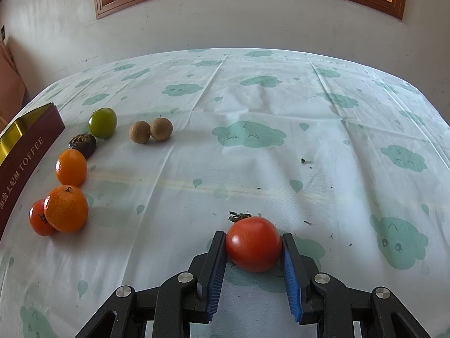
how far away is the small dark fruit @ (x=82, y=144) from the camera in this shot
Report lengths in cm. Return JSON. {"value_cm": 16.2}
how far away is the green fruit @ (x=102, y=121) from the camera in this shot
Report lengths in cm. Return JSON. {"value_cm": 17.6}
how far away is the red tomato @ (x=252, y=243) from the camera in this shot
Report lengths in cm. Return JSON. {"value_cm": 9.9}
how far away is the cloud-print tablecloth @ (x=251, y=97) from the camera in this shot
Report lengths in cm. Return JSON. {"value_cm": 24.7}
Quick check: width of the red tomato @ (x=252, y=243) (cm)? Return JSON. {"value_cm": 2.9}
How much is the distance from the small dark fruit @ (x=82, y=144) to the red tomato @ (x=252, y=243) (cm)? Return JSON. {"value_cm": 20.2}
